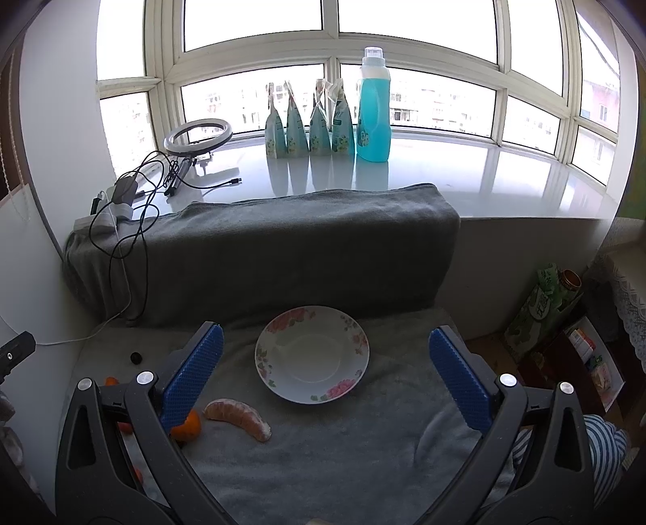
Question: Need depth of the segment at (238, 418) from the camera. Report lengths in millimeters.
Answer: The camera is 288 mm from the segment at (238, 418).

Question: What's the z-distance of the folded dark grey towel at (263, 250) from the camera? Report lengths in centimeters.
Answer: Depth: 36.7 cm.

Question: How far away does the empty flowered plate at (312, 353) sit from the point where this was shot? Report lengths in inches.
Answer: Approximately 15.3 in.

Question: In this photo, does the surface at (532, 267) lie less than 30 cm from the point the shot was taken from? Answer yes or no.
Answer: no

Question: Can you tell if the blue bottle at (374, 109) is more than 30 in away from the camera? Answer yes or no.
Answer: no

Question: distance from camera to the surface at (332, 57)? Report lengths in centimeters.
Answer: Depth: 75.6 cm.

